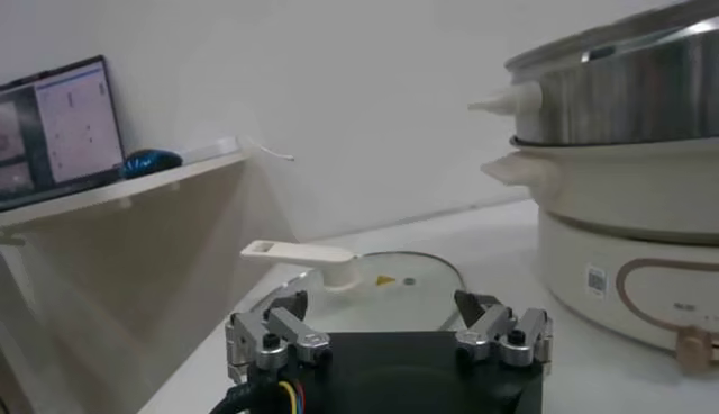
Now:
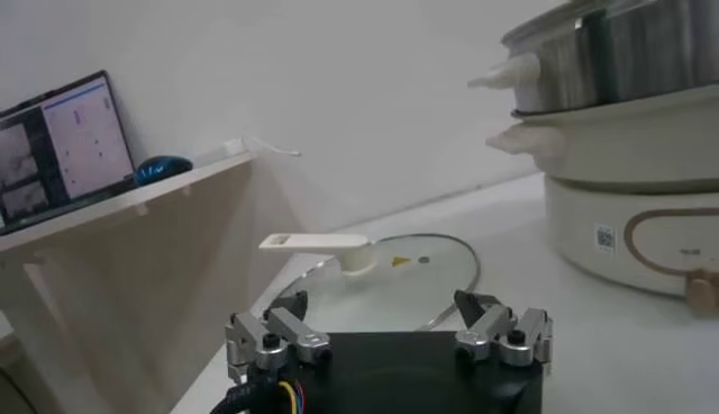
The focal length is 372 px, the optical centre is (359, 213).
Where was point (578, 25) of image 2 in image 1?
[584, 58]
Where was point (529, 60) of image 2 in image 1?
[531, 89]
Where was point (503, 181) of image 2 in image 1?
[498, 204]
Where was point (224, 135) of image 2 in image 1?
[218, 133]
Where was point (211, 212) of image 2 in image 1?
[199, 209]
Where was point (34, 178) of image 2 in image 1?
[20, 158]
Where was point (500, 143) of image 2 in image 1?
[495, 171]
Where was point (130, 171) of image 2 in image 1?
[120, 160]
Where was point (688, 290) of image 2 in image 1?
[679, 346]
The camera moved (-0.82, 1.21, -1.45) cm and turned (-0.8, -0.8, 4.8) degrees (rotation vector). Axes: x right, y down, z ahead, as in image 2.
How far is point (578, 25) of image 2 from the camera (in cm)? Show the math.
Match in image 1: (584, 58)
Lens distortion: small
With the camera's turn undone = (584, 58) rotated by (0.8, 0.8, -4.8) degrees = (578, 32)
Disparity in y = 32 - 25 = 7 px, too small to triangulate
Depth by eye ≈ 24.5 cm
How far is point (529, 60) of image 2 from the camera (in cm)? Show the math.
Match in image 1: (531, 89)
Lens distortion: small
With the camera's turn undone = (531, 89) rotated by (0.8, 0.8, -4.8) degrees = (527, 68)
Disparity in y = 68 - 60 = 8 px, too small to triangulate
Depth by eye ≈ 28.6 cm
